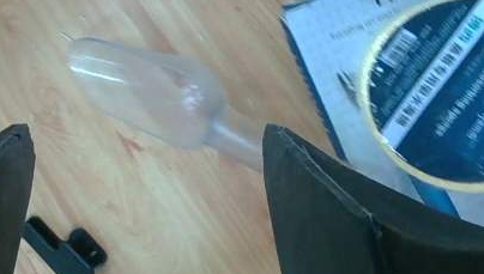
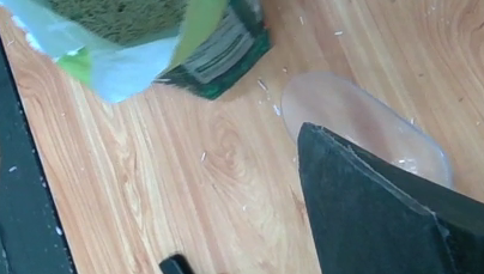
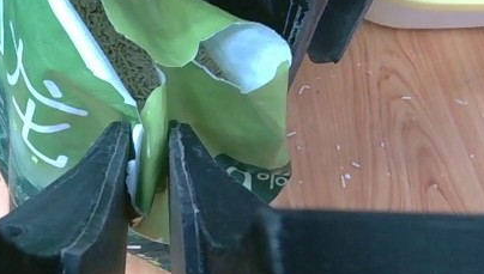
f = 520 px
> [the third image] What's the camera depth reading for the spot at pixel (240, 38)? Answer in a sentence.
The spot at pixel (240, 38) appears at a camera distance of 12.7 centimeters.
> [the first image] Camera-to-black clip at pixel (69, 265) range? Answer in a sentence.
The z-distance from the camera to the black clip at pixel (69, 265) is 39.9 centimeters.
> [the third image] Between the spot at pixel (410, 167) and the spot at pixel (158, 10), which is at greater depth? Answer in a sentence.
Comparing how far the spot at pixel (410, 167) and the spot at pixel (158, 10) are from the camera, the farther is the spot at pixel (410, 167).
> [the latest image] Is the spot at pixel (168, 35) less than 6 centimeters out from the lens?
No
